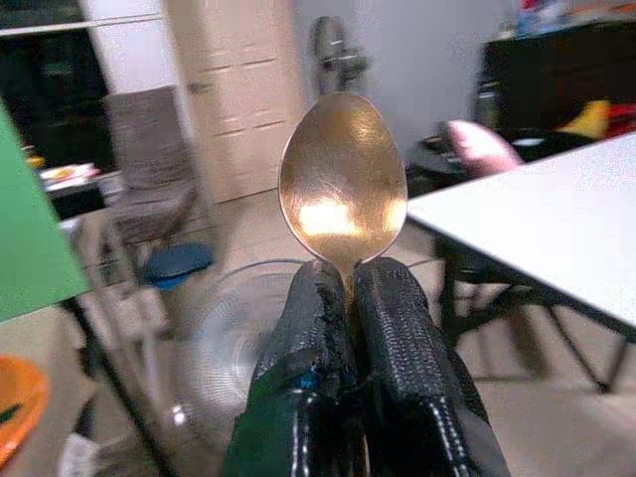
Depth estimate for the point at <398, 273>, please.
Around 0.093 metres

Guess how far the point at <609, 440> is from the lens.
Around 0.886 metres

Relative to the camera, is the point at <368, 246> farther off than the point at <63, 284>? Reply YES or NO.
NO

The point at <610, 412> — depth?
Around 0.946 metres

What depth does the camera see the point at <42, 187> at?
Around 0.428 metres

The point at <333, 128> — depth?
Around 0.119 metres

